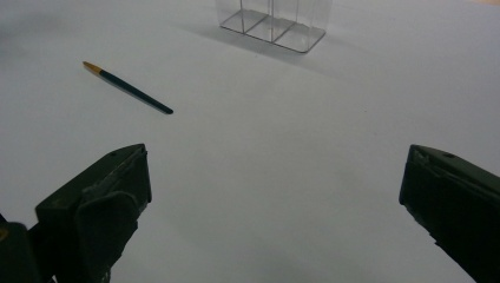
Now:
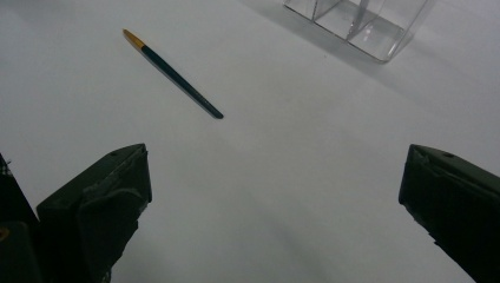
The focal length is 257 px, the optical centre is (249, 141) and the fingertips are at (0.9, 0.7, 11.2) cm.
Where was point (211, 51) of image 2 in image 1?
[161, 66]
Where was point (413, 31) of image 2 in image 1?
[324, 28]
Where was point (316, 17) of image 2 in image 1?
[246, 30]
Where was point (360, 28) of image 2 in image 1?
[282, 33]
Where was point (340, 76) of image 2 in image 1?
[270, 68]
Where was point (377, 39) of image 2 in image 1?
[297, 38]
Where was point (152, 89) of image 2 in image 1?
[111, 101]
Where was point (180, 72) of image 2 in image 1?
[136, 86]
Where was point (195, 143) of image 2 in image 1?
[149, 135]
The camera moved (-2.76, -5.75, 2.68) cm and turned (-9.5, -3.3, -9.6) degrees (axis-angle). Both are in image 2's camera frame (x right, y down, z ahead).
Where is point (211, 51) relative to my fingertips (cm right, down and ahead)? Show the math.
In image 1: (161, 66)
Lens distortion: small
Without the rotation = (161, 66) rotated by (9.5, 3.3, 9.6) degrees = (190, 5)
Parallax in y = 5 - 51 = -46 px
Pixels from centre = 5 - 141 = -136 px
Depth = (focal length * move down - pixels from centre * move ahead) / parallax = (257 * (-5.75) - (-136) * 2.68) / (-46) = (-1477.75 - (-364.48)) / (-46) = -1113.27 / (-46) = 24.2 cm
Right of the camera = (x - centre x) * depth / focal length = (211 - 249) * 24.2 / 257 = -3.6 cm
Down from the camera = (y - centre y) * depth / focal length = (51 - 141) * 24.2 / 257 = -8.5 cm
From the fingertips = (right, down, depth) - fingertips = (-3.6, -8.5, 24.2) - (0.9, 0.7, 11.2) = (-4.5, -9.2, 13.0) cm
Is that point where the fingertips would close? no
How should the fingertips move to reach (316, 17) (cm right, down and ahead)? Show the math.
In image 1: (246, 30)
Lens distortion: small
Without the rotation = (246, 30) rotated by (9.5, 3.3, 9.6) degrees = (285, -23)
Parallax in y = -23 - 17 = -40 px
Pixels from centre = -23 - 141 = -164 px
Depth = (focal length * move down - pixels from centre * move ahead) / parallax = (257 * (-5.75) - (-164) * 2.68) / (-40) = (-1477.75 - (-439.52)) / (-40) = -1038.23 / (-40) = 26.0 cm
Right of the camera = (x - centre x) * depth / focal length = (316 - 249) * 26.0 / 257 = 6.8 cm
Down from the camera = (y - centre y) * depth / focal length = (17 - 141) * 26.0 / 257 = -12.5 cm
From the fingertips = (right, down, depth) - fingertips = (6.8, -12.5, 26.0) - (0.9, 0.7, 11.2) = (5.9, -13.2, 14.8) cm
Is that point where the fingertips would close? no
